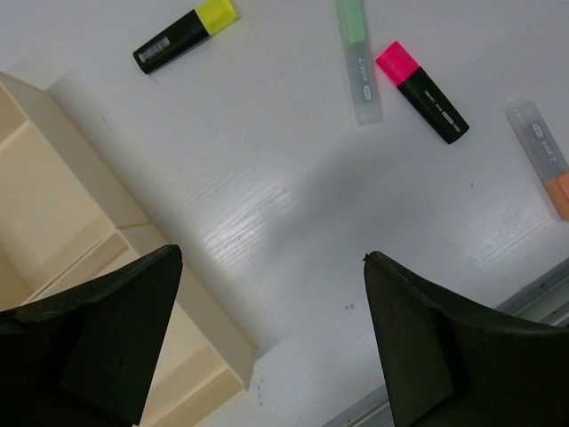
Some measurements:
Prompt: Farther one, the surface at [49, 186] or the surface at [100, 404]?
A) the surface at [100, 404]
B) the surface at [49, 186]
Response: B)

Prompt: Is the surface at [7, 301] more than 200 mm from where the picture was taken?
A) No
B) Yes
Response: B)

Prompt: Identify the one closer to the camera: the surface at [127, 375] or the surface at [1, 189].
A) the surface at [1, 189]
B) the surface at [127, 375]
Response: B)

Prompt: I want to know how far the surface at [432, 259] is from the camera.
A) 727 mm
B) 334 mm
Response: B)

Prompt: How far do you reckon the surface at [432, 259] is from the surface at [49, 186]?
A) 385 mm
B) 832 mm
Response: A)

Prompt: Give me the range from the camera to the surface at [155, 213].
A) 346 mm
B) 1107 mm
C) 619 mm
Response: A)

